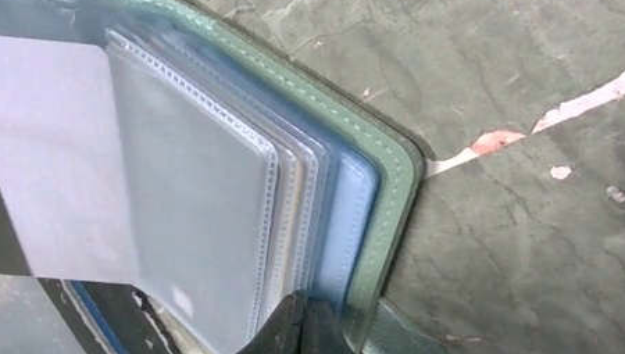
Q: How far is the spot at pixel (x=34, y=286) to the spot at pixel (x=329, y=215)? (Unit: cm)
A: 29.4 centimeters
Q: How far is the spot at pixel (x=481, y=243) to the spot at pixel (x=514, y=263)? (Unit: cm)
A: 0.7 centimeters
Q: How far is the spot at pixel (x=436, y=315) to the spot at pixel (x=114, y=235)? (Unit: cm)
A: 10.1 centimeters
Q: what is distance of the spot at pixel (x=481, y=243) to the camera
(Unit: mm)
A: 113 millimeters
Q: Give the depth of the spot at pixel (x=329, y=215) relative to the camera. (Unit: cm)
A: 12.8 centimeters
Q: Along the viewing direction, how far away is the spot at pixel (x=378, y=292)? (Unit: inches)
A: 5.3 inches
